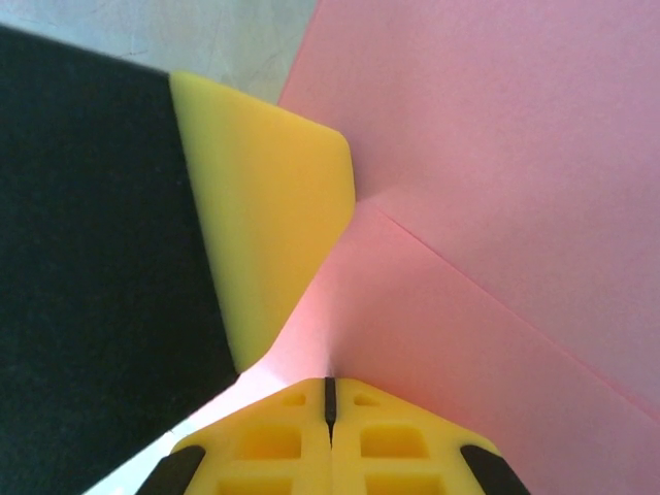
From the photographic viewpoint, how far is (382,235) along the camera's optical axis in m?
0.077

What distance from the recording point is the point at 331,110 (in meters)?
0.076

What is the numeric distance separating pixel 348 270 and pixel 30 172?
59 millimetres

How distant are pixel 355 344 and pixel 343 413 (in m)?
0.017

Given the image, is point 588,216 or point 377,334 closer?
point 588,216

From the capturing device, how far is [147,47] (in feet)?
0.307

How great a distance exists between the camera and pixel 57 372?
0.037 m

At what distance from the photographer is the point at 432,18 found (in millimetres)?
63

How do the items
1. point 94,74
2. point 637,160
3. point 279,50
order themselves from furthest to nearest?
point 279,50 > point 637,160 > point 94,74

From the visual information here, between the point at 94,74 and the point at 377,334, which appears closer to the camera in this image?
the point at 94,74

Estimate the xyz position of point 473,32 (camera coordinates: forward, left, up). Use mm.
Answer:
(61, -23, 33)

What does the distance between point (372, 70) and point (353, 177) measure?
0.019m

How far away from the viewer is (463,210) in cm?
6.9

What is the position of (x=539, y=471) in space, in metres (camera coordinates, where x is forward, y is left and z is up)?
(0.075, -0.040, -0.041)

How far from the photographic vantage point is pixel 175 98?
0.037 meters

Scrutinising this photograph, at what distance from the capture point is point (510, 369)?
72 mm

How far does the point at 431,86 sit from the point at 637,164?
32 millimetres

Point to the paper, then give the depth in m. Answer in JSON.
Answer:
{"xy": [495, 155], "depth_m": 0.064}
